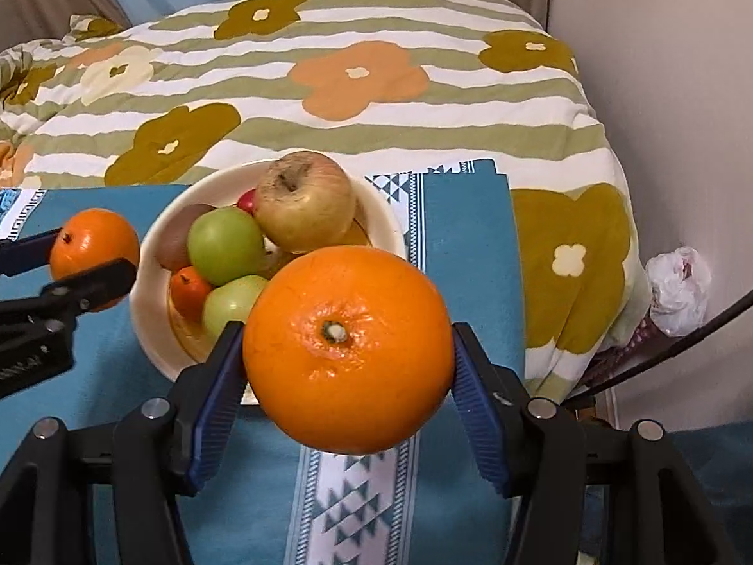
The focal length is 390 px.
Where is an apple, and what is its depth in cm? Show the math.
Location: (306, 203)
Opposite edges: (253, 215), (354, 188)
Size in the image = sqrt((354 - 253)**2 + (215 - 188)**2) = 105 px
Real size ~ 6.9 cm
Depth = focal length * real size / size in the image = 390 * 6.9 / 105 = 25.6 cm
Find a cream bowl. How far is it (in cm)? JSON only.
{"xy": [152, 325], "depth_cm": 24.4}
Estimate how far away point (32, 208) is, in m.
0.379
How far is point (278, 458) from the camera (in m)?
0.211
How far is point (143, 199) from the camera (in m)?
0.363
